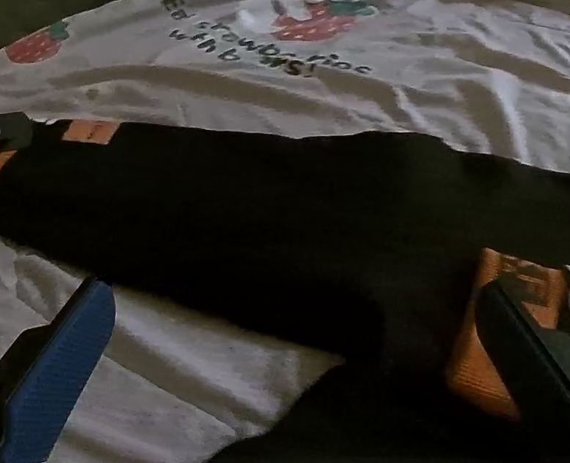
Tell me whether point (153, 41) is closer to the camera than point (461, 87).
Answer: No.
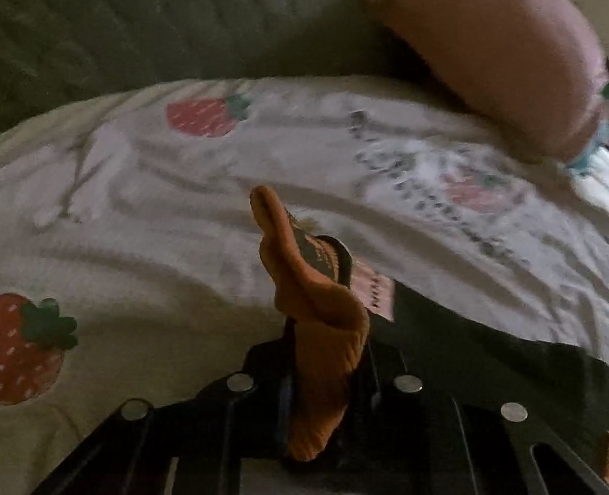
Tell me whether point (519, 235) is closer to the camera than point (480, 49).
Answer: Yes.
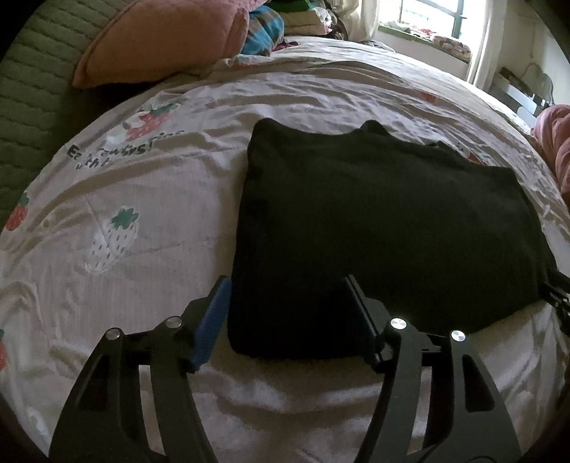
Tell me whether point (424, 68) is closer to the camera than point (156, 172).
Answer: No.
